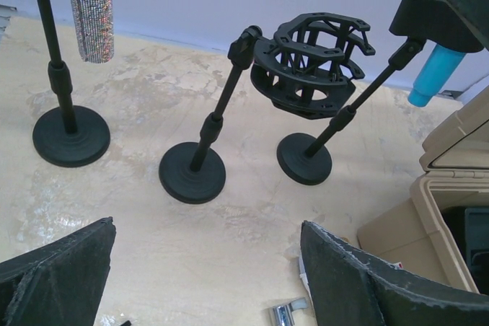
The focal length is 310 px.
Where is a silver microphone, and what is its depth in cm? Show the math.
Location: (93, 21)
Edge pixels: (76, 32), (112, 30)
Span in pixels = √((112 - 76)² + (32 - 30)²) = 36 px
Real span ≈ 3.7 cm
Depth = focal length × real span / span in pixels = 310 × 3.7 / 36 = 31.9 cm
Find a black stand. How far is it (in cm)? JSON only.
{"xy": [70, 130], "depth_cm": 46.1}
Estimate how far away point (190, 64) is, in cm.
63.3
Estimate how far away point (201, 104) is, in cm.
59.1
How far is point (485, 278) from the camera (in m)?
0.503
